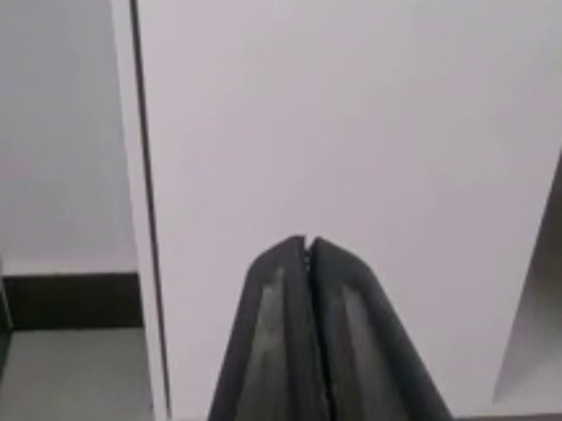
Find the depth of the spot at pixel (329,3). -> 417 mm or so.
What depth would a depth sensor at the camera report for the spot at pixel (339,170)? -> I'd say 471 mm.
Give me the depth of the spot at pixel (477,201). -> The spot at pixel (477,201) sits about 490 mm away.
Judging from the image, how far is the spot at pixel (53,92) from the spot at pixel (206,224)? -> Straight line: 289 mm.
hey which is further back, the spot at pixel (154,191) or the spot at pixel (53,92) -> The spot at pixel (53,92) is further away.
Work out how far the spot at pixel (487,216) is from the camera's viewpoint. -> About 498 mm from the camera.
What is the depth value of the spot at pixel (206,224)? -> 484 mm, roughly.
